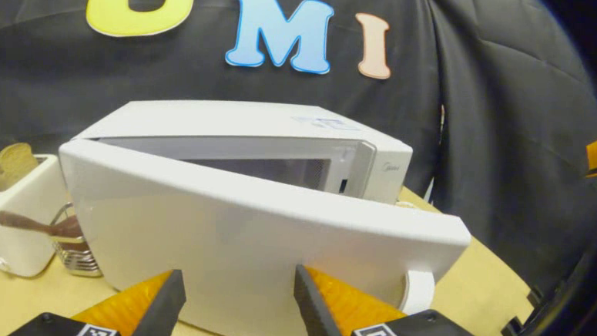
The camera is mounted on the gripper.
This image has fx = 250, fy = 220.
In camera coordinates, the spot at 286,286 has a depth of 6.6 in.
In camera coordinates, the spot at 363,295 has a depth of 4.5 in.
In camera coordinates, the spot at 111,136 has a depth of 8.1 in.
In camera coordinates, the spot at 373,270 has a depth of 5.9 in.
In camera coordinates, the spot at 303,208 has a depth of 5.6 in.
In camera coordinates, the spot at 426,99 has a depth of 39.8 in.
